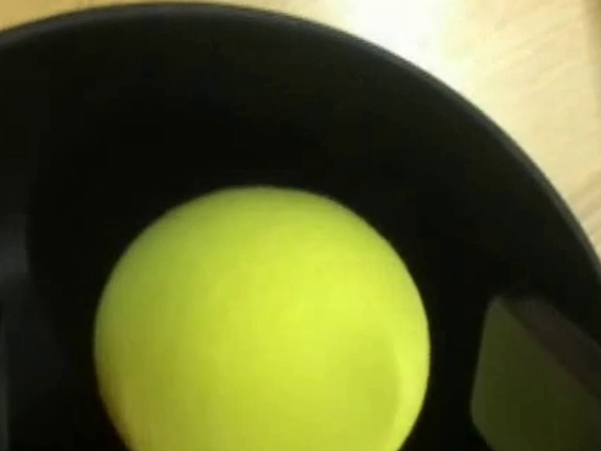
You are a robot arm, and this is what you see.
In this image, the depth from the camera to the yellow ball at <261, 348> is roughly 173 mm.
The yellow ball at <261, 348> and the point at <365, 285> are 21 mm apart.
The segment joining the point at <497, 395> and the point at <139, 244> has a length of 65 mm.
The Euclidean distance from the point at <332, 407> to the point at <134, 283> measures 40 mm.
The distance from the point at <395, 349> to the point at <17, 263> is 72 mm.
